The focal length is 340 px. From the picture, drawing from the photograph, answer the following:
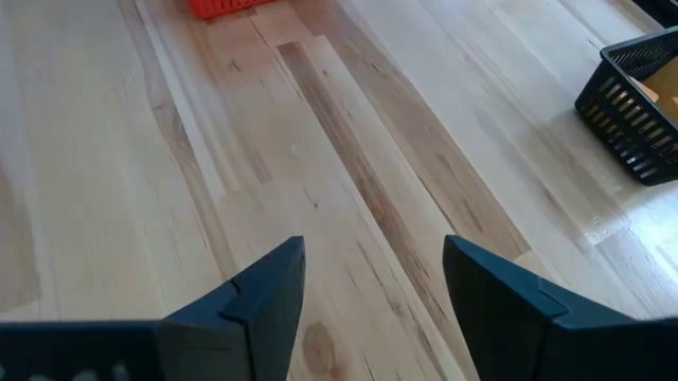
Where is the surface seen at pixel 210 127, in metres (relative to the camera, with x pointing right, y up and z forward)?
(-0.095, 0.044, 0.238)

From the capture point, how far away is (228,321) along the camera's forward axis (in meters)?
0.058

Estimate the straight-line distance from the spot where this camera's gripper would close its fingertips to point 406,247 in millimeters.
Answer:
115

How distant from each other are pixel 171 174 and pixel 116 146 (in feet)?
0.139

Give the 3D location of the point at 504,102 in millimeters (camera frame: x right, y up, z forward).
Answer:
(134, 75, 290)

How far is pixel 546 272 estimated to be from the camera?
22.5 cm

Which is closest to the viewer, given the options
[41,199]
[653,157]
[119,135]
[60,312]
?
[60,312]

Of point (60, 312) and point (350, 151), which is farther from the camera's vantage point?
point (350, 151)

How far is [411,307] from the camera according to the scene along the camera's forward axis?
0.665 feet

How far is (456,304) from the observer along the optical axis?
95 mm

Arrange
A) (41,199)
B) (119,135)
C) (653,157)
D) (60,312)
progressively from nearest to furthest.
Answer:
(60,312), (41,199), (119,135), (653,157)

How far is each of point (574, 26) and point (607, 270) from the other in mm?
263

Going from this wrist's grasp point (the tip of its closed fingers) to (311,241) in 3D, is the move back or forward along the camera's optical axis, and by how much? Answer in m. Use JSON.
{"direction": "forward", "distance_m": 0.103}

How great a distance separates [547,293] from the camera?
0.068m

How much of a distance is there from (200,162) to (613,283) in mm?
287

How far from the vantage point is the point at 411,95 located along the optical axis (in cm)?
27.9

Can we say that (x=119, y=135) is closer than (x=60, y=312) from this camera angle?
No

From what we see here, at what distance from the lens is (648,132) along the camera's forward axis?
0.246m

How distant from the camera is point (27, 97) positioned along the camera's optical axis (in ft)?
0.751

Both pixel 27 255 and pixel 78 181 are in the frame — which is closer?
pixel 27 255

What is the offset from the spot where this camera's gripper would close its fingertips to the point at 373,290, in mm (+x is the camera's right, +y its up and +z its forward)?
(5, -41, 95)

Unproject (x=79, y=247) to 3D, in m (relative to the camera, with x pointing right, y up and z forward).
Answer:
(-0.150, -0.032, 0.191)

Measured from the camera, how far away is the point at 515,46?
32.7cm

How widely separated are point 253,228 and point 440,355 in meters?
0.131

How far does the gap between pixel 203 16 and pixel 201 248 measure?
0.640ft

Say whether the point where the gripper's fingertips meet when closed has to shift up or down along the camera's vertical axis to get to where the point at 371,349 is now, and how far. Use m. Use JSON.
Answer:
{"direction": "down", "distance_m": 0.069}

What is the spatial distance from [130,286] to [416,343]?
0.162 metres
